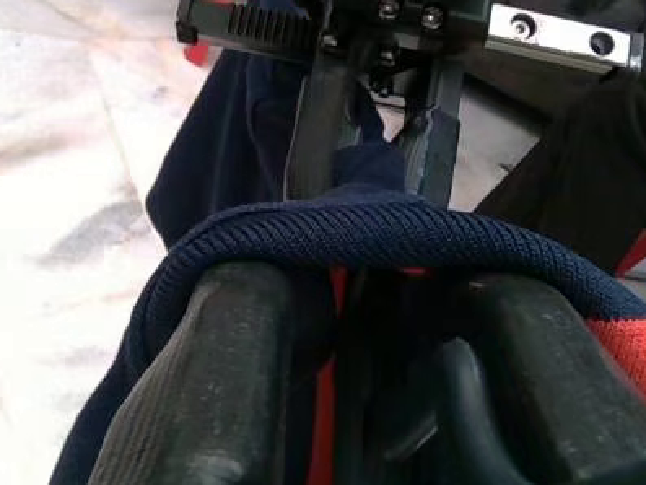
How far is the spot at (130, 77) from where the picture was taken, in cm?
approximately 126 cm

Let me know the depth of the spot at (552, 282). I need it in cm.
approximately 8 cm

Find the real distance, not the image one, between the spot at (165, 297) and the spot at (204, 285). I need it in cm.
approximately 1 cm

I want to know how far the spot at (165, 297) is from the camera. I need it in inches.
approximately 3 in

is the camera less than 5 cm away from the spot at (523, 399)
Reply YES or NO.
NO

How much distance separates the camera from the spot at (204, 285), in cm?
approximately 7 cm

